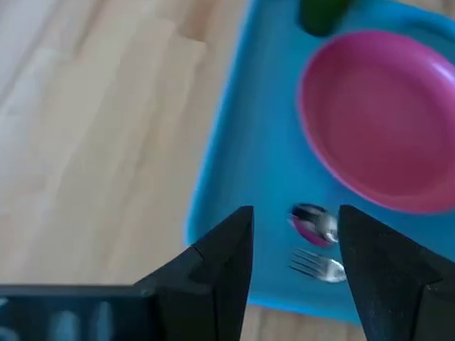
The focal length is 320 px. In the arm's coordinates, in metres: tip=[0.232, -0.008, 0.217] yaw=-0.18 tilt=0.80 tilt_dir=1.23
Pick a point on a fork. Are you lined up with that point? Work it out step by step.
Fork: at (320, 267)
Spot straight below the gripper: (243, 283)
Offset right in the image ≈ 0.079 m
Offset up in the image ≈ 0.016 m
Image right, in the arm's axes = (cos(yaw), sin(yaw)) = (cos(-0.18), sin(-0.18)) = (0.984, -0.179)
Image up, in the arm's axes = (-sin(yaw), cos(yaw)) = (0.179, 0.984)
Move = offset right · image right + offset up · image up = 0.079 · (0.984, -0.179) + 0.016 · (0.179, 0.984) = (0.081, 0.002) m
Goal = tip + move = (0.232, -0.008) + (0.081, 0.002) = (0.313, -0.006) m
Distance to move = √(0.081² + 0.002²) = 0.081 m
Lined up (within 0.02 m)? 0.081 ≥ 0.02, so no
